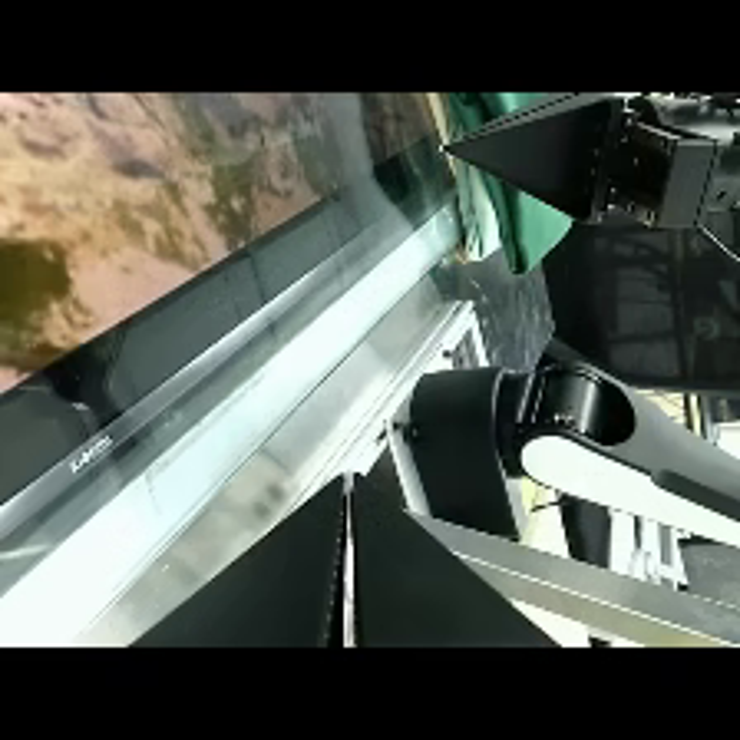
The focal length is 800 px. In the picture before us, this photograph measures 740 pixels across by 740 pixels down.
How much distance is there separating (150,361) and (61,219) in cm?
9.0

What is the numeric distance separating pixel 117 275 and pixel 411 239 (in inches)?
14.16

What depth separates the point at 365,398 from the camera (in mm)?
602

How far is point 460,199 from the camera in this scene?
794 millimetres

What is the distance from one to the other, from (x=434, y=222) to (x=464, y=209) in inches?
2.00

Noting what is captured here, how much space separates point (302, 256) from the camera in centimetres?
57.1

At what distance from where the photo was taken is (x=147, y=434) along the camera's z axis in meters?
0.414

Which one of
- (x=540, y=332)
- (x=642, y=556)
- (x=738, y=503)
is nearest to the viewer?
(x=738, y=503)

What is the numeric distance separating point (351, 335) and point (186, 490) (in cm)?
21.4

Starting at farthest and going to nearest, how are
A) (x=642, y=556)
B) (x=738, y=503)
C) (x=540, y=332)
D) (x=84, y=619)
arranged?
(x=642, y=556) → (x=540, y=332) → (x=738, y=503) → (x=84, y=619)

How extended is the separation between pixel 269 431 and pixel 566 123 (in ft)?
0.861

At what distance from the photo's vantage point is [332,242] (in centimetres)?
60.7

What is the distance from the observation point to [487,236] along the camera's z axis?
80.6 centimetres

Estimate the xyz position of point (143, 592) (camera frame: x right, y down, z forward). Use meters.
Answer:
(-0.100, 0.104, 0.394)

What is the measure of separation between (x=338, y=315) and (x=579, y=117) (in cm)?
21.1

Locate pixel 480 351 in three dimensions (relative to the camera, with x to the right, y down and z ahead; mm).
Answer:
(138, -32, 808)

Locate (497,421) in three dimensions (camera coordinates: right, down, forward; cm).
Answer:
(11.6, 2.9, 60.6)

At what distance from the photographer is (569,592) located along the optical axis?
0.388 metres

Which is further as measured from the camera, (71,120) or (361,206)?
(361,206)

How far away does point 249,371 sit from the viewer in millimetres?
491

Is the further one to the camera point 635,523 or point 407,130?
point 635,523

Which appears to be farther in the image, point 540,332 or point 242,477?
point 540,332

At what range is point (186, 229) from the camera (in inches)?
18.16
